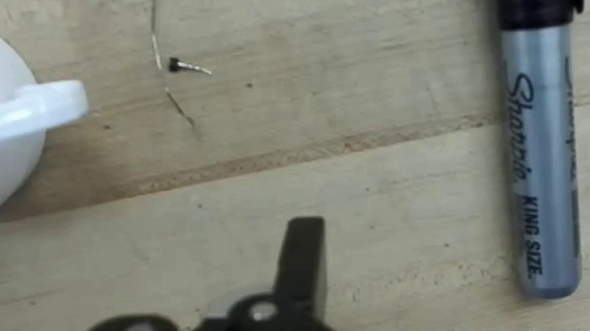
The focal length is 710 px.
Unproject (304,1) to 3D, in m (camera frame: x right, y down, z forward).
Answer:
(0.003, -0.052, 0.227)

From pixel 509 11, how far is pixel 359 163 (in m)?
0.069

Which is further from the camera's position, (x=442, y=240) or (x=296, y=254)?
(x=442, y=240)

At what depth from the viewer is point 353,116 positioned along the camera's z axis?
0.769 ft

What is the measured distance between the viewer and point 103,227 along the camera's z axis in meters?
0.248

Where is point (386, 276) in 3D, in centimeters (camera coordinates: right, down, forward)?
(3.2, 3.9, 24.7)

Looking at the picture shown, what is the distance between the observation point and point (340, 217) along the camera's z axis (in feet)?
0.797

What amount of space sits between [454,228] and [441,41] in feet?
0.211

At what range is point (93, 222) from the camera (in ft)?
0.812

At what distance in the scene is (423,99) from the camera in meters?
0.232

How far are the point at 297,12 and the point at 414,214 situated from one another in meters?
0.078

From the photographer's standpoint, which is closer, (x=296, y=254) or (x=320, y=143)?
(x=296, y=254)

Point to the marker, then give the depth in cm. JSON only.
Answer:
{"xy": [541, 123], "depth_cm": 21.6}

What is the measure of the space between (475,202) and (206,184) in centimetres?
9.2

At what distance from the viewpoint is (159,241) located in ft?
0.814

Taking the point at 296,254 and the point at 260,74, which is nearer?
the point at 296,254

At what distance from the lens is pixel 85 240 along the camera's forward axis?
24.9 cm

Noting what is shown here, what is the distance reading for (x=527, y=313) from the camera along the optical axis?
24.8cm
